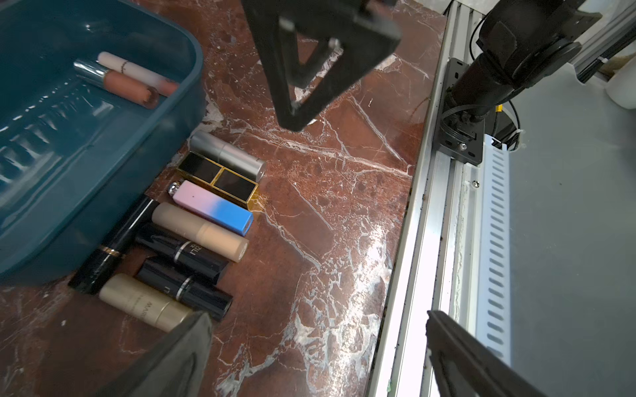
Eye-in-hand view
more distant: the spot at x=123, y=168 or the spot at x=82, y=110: the spot at x=82, y=110
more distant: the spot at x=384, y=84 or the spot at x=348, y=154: the spot at x=384, y=84
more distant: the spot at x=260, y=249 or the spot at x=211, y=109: the spot at x=211, y=109
